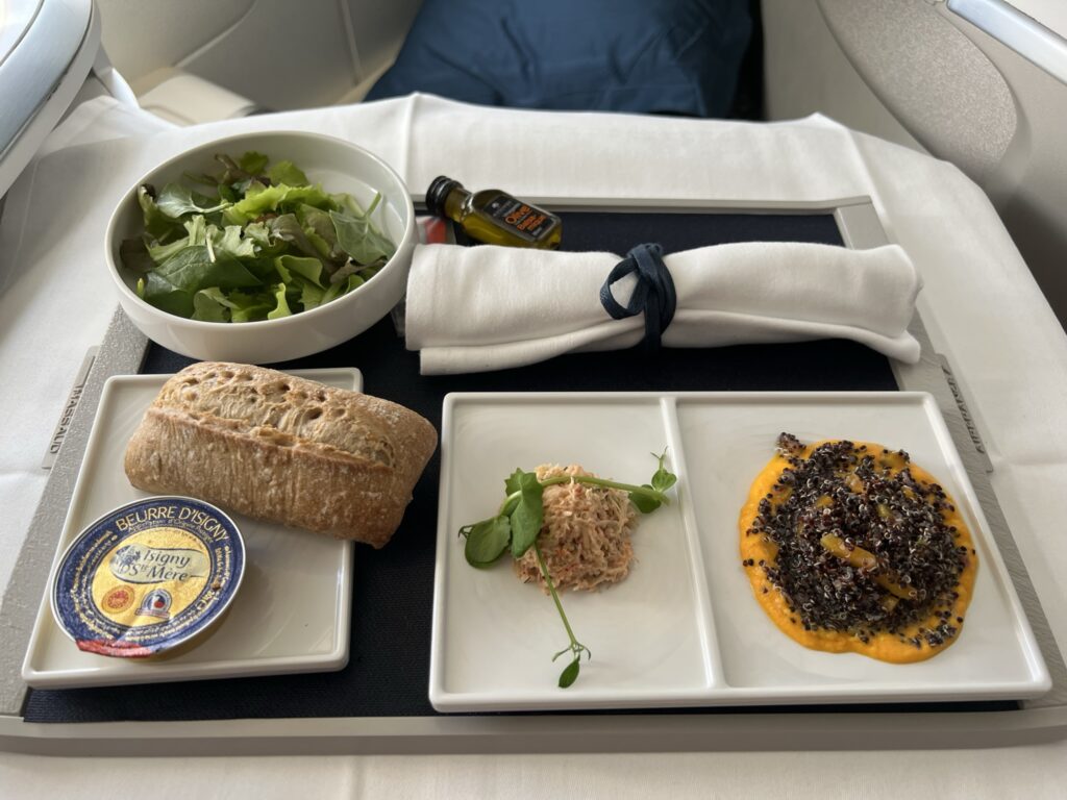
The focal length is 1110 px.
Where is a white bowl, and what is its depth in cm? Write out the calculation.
Pixel: (300, 325)
Endpoints: (123, 306), (411, 206)
Size in pixels = sqrt((411 - 123)**2 + (306 - 206)**2) = 305 px
Real size ~ 13.0 cm
Distance from the camera = focal length * real size / size in pixels = 1110 * 13.0 / 305 = 47.3 cm
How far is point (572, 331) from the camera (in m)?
0.487
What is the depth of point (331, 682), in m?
0.403
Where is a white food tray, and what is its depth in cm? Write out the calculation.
Pixel: (686, 563)
Endpoints: (439, 541), (1011, 588)
Size in pixels = sqrt((1011 - 439)**2 + (588 - 541)**2) = 574 px
Real size ~ 21.4 cm
Distance from the camera = focal length * real size / size in pixels = 1110 * 21.4 / 574 = 41.4 cm
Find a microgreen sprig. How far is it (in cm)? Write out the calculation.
Pixel: (527, 529)
Endpoints: (478, 568), (664, 450)
Size in pixels = sqrt((664 - 478)**2 + (568 - 450)**2) = 220 px
Real size ~ 8.2 cm
Distance from the camera = focal length * real size / size in pixels = 1110 * 8.2 / 220 = 41.4 cm
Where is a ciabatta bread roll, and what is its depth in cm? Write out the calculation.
Pixel: (281, 449)
Endpoints: (141, 426), (420, 473)
Size in pixels = sqrt((420 - 141)**2 + (473 - 426)**2) = 283 px
Real size ~ 10.6 cm
Distance from the camera = focal length * real size / size in pixels = 1110 * 10.6 / 283 = 41.6 cm
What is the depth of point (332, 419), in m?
0.415
